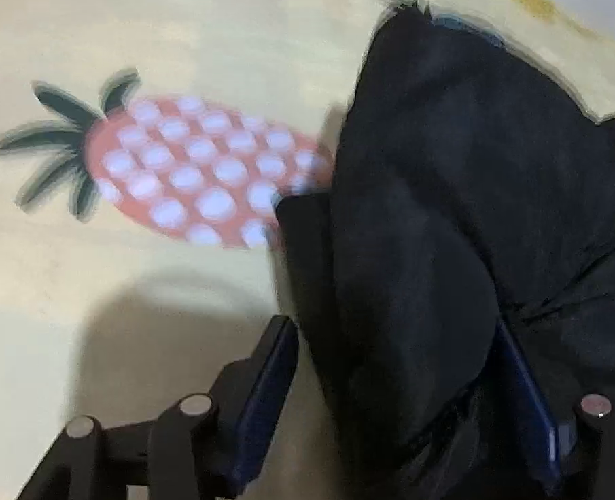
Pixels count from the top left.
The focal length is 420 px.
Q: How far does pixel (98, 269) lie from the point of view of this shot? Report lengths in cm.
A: approximately 17.4 centimetres
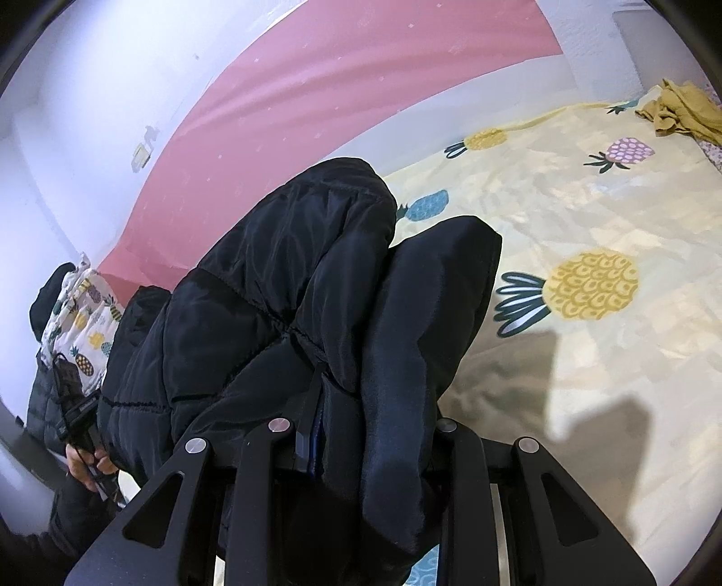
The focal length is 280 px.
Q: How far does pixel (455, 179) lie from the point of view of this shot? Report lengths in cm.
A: approximately 55.8 centimetres
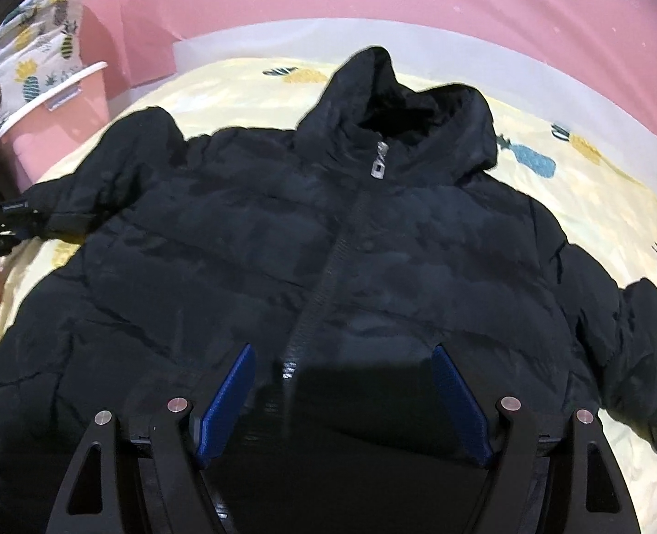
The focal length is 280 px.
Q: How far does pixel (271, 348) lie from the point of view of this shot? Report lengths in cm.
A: approximately 15.3 centimetres
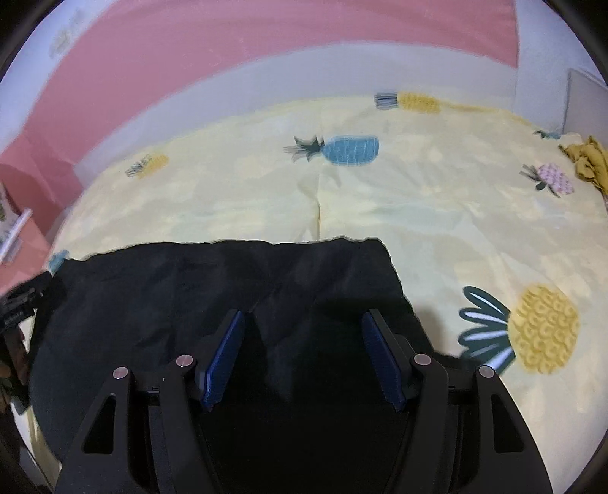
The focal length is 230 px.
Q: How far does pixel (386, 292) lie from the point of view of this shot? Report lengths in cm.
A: approximately 12.7 centimetres
